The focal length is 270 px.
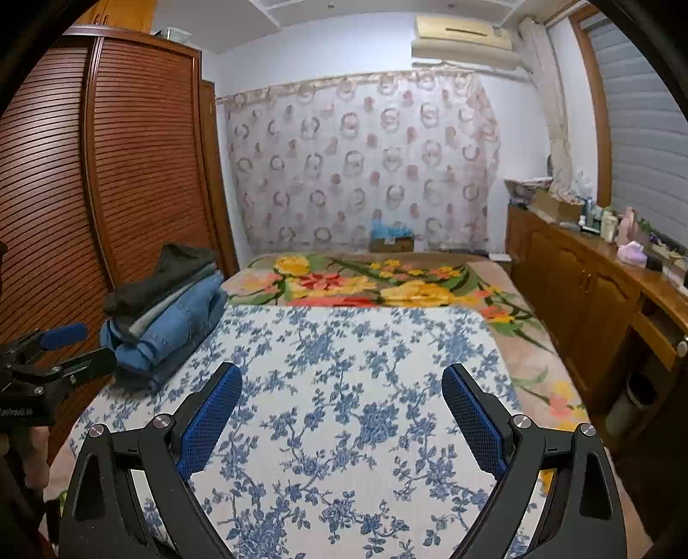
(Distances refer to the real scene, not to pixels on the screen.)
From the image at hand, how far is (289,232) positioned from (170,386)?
6.657 ft

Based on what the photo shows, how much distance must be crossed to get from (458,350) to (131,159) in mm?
1260

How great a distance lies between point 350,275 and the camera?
132.8cm

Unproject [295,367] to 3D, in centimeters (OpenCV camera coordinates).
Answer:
(-7.9, 11.9, 42.6)

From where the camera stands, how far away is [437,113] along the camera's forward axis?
1595 mm

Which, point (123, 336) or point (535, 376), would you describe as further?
point (535, 376)

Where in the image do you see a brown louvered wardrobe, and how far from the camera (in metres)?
[142, 171], 0.796 metres

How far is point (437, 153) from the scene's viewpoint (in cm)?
174.9

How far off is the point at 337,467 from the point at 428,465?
0.348 ft

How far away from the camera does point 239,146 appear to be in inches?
77.57

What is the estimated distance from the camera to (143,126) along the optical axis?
72.3 centimetres

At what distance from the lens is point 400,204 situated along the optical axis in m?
2.002

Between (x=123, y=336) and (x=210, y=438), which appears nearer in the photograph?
(x=210, y=438)

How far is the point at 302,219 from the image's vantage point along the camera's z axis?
2.206m

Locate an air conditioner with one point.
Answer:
(462, 41)

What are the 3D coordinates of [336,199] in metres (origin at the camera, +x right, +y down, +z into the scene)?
(-0.061, -0.768, 2.072)

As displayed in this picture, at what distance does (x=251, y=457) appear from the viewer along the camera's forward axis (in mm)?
278

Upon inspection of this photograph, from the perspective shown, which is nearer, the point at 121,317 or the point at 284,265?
the point at 121,317

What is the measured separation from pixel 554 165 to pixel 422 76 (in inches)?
46.29
